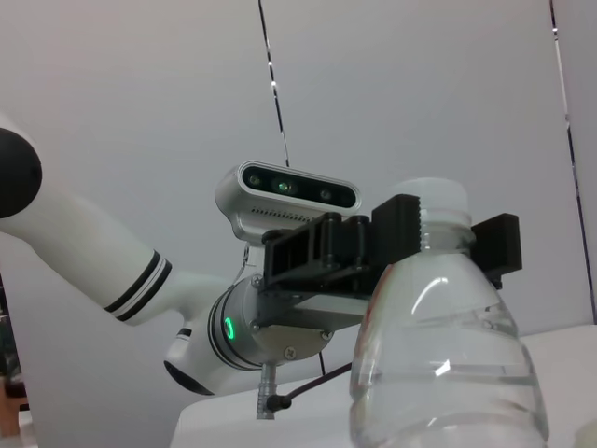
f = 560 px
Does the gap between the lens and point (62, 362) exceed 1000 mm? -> nope
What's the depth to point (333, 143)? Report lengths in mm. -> 796 mm
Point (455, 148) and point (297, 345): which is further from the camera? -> point (455, 148)
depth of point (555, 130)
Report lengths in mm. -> 811 mm
